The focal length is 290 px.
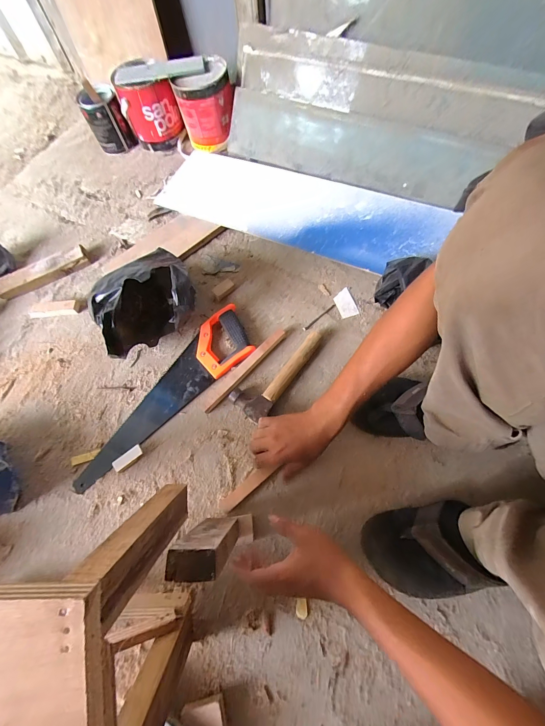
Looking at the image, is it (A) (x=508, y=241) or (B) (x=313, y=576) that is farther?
(B) (x=313, y=576)

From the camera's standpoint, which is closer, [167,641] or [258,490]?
[167,641]

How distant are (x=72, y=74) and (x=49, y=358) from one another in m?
1.247

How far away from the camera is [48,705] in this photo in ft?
0.694

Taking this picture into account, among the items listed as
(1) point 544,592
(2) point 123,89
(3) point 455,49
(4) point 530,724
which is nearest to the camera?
(1) point 544,592

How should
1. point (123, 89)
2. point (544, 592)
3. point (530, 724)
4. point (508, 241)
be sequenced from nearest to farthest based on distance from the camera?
point (508, 241) → point (544, 592) → point (530, 724) → point (123, 89)

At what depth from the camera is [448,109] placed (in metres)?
0.635

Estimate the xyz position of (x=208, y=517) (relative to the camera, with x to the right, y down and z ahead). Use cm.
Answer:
(-10.6, 25.6, 48.1)

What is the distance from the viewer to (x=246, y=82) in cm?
71.9

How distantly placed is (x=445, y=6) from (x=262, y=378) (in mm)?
818

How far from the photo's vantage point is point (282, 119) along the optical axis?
0.751 meters

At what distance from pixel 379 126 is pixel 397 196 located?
0.164m

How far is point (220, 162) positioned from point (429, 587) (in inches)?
40.01

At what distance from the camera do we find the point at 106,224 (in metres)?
0.761

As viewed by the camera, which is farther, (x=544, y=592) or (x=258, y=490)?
(x=258, y=490)

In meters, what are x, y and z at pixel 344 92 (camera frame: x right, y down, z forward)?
(0.173, -0.646, 0.693)

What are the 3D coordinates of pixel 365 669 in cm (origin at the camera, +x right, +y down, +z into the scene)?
(12.8, 42.2, 39.9)

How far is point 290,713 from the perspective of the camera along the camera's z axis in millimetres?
385

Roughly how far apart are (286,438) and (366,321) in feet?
1.041

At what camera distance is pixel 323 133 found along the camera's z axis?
736 mm

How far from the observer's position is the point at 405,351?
39.2cm

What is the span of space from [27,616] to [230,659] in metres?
0.327

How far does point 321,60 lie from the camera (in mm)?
690
